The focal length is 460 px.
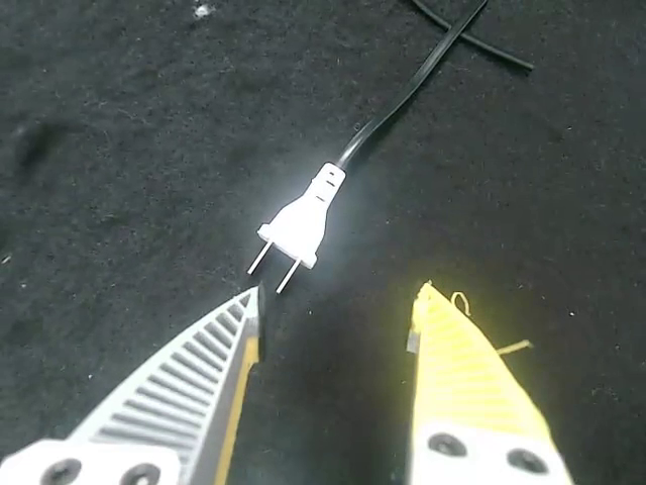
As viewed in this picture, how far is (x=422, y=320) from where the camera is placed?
0.112 metres

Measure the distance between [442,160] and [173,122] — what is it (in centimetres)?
11.3

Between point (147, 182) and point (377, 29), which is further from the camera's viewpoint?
point (377, 29)

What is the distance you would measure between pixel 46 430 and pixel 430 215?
161mm

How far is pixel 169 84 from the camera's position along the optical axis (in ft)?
0.605

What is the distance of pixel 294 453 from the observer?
0.540 ft

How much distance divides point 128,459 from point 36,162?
0.140 m

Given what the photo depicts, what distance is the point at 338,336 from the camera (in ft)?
0.575

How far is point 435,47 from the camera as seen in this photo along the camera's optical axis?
0.675 feet

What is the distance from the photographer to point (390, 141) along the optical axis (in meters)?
0.196

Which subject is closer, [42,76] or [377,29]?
[42,76]

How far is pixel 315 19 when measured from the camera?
0.660 ft

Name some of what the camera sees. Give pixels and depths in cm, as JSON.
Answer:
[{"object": "loose two-prong plug", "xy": [299, 223], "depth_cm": 16.8}]

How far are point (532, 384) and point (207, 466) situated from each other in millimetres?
152

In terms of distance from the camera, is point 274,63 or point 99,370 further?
point 274,63

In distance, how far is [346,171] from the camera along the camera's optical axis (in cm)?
19.0

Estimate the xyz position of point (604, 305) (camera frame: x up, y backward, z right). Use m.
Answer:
(-0.030, -0.198, 0.126)

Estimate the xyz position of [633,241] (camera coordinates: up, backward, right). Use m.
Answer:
(-0.003, -0.208, 0.146)
